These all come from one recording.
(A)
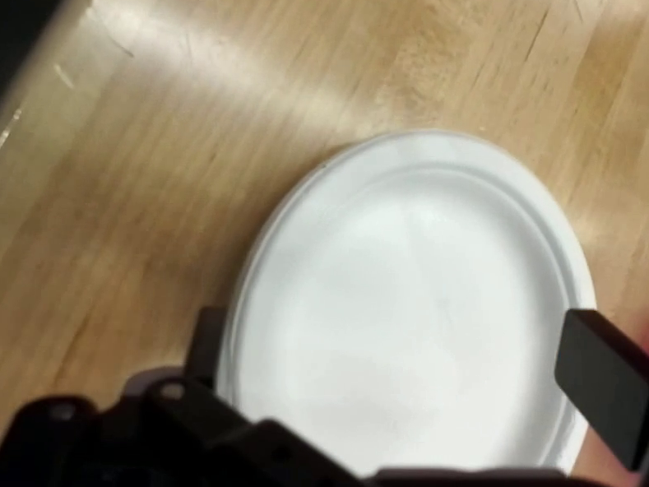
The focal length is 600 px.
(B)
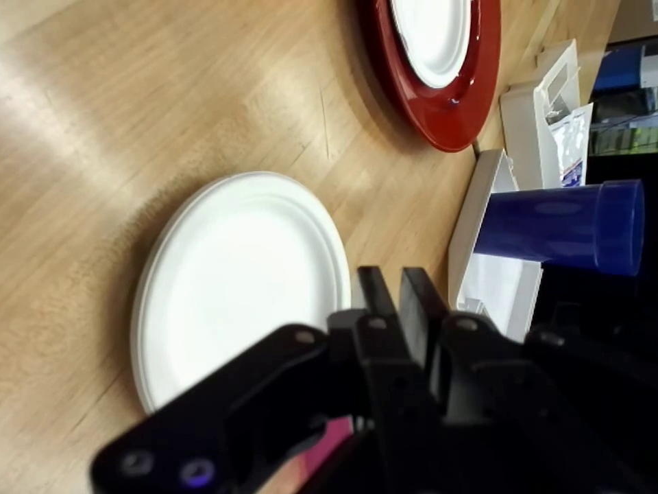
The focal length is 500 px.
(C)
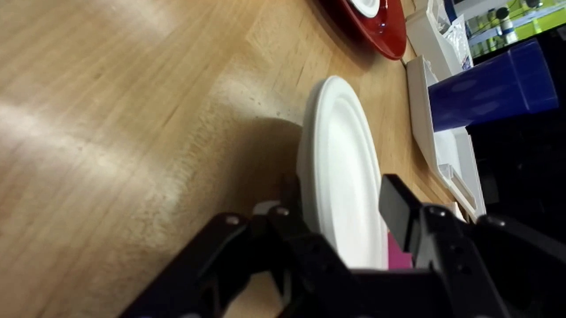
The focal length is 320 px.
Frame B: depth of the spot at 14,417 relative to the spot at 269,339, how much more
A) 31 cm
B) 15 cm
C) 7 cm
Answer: C) 7 cm
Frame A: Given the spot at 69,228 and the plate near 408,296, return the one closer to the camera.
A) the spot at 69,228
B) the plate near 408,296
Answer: A) the spot at 69,228
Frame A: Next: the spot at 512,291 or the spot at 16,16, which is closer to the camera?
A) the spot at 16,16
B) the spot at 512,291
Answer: B) the spot at 512,291
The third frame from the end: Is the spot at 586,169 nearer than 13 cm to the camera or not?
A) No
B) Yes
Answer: A) No
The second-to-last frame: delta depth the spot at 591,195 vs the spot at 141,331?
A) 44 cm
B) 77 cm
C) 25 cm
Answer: C) 25 cm
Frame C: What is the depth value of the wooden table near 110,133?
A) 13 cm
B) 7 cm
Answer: A) 13 cm
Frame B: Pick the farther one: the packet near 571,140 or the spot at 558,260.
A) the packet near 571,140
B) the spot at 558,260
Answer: A) the packet near 571,140
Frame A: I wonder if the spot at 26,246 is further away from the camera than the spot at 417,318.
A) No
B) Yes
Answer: A) No
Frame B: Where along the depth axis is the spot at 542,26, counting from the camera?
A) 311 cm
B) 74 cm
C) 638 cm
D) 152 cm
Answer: B) 74 cm
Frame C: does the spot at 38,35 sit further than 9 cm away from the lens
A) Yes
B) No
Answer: A) Yes
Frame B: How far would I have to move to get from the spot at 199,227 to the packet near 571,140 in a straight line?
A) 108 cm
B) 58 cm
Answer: B) 58 cm
